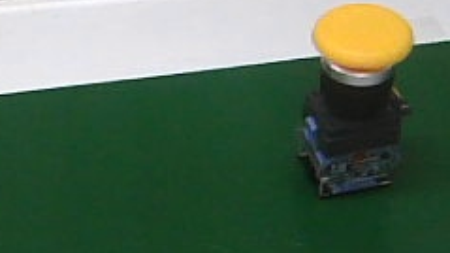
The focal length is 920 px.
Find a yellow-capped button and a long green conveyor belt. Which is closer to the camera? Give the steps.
Yellow-capped button: pixel (360, 36), depth ≈ 35.1 cm
Long green conveyor belt: pixel (29, 216), depth ≈ 39.3 cm
Depths: 35.1 < 39.3
Closer: yellow-capped button
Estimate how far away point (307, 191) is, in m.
0.395
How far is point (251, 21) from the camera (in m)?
0.606
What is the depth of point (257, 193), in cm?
39.6
